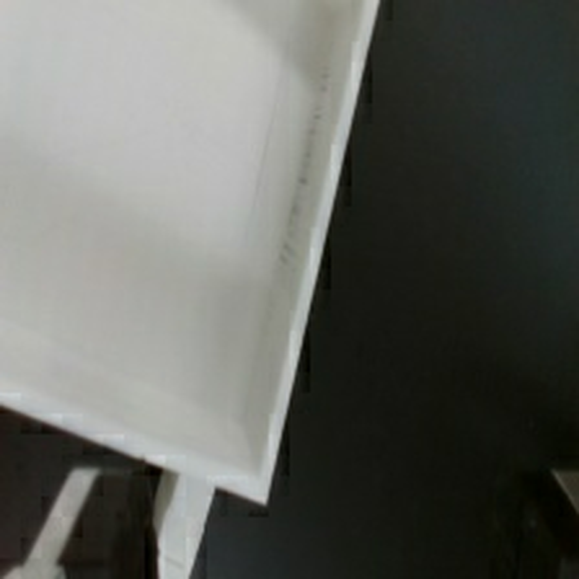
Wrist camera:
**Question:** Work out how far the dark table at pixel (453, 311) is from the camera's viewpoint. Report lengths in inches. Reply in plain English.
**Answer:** The dark table at pixel (453, 311) sits 11.9 in from the camera.

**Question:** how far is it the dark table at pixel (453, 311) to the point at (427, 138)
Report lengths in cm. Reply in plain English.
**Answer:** The dark table at pixel (453, 311) and the point at (427, 138) sit about 7.6 cm from each other.

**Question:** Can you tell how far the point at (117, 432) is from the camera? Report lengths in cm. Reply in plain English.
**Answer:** Relative to the camera, the point at (117, 432) sits at a depth of 11.5 cm.

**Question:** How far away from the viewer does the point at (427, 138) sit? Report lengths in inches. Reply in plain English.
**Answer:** Seen from the camera, the point at (427, 138) lies at a depth of 10.9 in.

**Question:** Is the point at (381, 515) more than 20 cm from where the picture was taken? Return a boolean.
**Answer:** True

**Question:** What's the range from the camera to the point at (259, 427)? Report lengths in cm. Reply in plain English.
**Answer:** In this image, the depth of the point at (259, 427) is roughly 13.6 cm.

